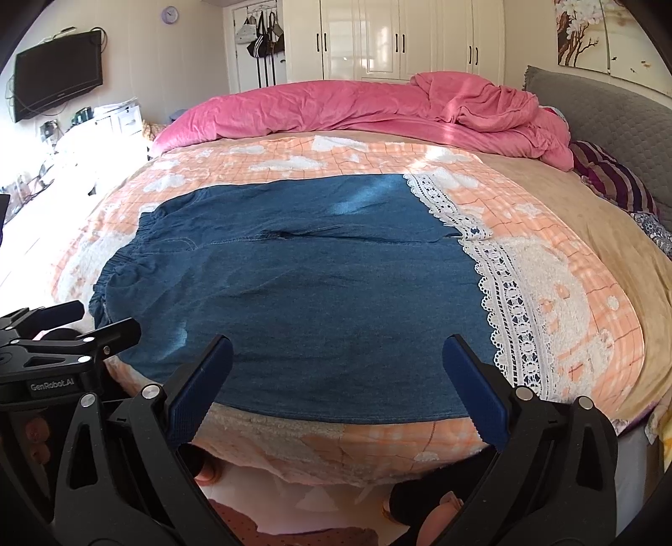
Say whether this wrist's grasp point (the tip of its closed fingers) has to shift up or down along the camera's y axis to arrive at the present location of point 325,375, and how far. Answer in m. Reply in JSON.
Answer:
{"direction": "down", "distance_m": 0.042}

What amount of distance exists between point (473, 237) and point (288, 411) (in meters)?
0.28

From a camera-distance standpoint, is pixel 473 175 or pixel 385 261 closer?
pixel 385 261

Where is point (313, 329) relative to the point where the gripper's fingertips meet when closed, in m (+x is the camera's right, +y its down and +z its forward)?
(-0.018, 0.012, 0.074)

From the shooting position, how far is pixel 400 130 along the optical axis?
2.500 feet

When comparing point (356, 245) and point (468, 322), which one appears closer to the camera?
point (468, 322)

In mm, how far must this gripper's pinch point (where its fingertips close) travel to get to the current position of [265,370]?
87

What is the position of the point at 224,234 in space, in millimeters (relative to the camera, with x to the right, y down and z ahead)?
(-138, -41, 301)

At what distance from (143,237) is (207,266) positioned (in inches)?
5.84

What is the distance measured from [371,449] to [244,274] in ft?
0.65

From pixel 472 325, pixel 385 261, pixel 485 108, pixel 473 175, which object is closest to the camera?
pixel 472 325

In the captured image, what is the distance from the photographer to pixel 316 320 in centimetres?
20.8

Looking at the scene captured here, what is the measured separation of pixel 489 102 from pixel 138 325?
107.8 centimetres

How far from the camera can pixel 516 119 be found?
0.64 m

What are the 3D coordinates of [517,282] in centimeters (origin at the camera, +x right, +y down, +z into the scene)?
(18.9, 1.5, 22.0)

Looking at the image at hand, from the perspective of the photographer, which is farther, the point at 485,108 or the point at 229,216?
the point at 485,108

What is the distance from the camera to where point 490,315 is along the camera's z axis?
198 mm

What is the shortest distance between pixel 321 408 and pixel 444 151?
667mm

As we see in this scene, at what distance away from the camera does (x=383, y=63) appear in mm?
1998

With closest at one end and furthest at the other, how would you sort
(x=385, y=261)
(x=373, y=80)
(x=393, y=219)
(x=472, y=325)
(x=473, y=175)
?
(x=472, y=325) < (x=385, y=261) < (x=393, y=219) < (x=473, y=175) < (x=373, y=80)

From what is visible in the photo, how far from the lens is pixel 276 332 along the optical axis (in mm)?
202

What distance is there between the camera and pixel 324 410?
165 millimetres

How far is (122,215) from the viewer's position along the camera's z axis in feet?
1.34

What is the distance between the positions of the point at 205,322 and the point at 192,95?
9.799 ft

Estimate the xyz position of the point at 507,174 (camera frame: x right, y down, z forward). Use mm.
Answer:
(445, -242, 530)

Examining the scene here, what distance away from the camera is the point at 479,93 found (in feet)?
2.29

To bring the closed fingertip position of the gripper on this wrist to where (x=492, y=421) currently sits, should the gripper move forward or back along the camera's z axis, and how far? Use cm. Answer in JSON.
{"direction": "back", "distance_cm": 7.1}
